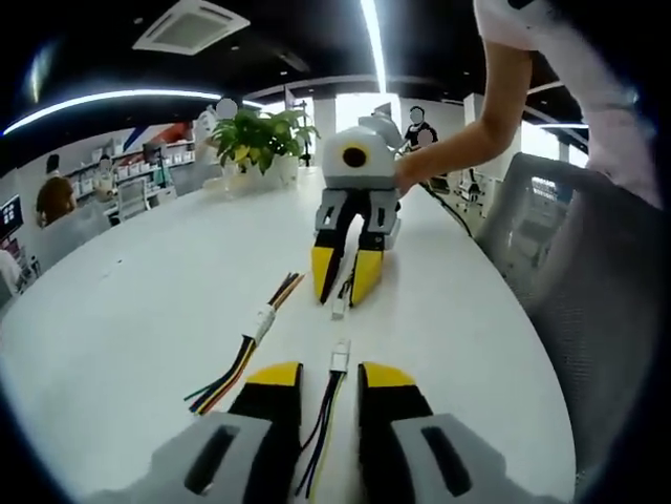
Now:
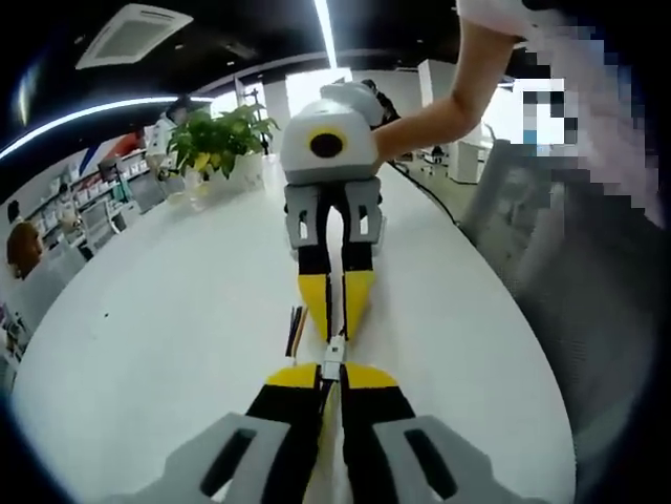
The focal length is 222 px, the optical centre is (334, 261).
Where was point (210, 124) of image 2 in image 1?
[254, 120]
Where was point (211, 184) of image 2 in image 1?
[247, 176]
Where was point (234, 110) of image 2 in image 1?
[279, 113]
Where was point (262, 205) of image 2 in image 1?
[294, 203]
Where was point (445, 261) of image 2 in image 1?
[452, 262]
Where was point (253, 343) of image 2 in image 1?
[243, 296]
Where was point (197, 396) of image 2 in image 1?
[174, 329]
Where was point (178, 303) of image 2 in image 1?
[189, 260]
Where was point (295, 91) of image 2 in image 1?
[343, 111]
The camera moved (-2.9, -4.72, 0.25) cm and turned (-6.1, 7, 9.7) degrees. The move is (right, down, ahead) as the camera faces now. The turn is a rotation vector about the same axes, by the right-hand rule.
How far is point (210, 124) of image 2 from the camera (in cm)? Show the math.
In image 1: (254, 120)
Lens distortion: too large to triangulate
Estimated depth ≈ 49.3 cm
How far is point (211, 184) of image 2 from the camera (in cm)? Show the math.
In image 1: (247, 176)
Lens distortion: too large to triangulate
Estimated depth ≈ 58.9 cm
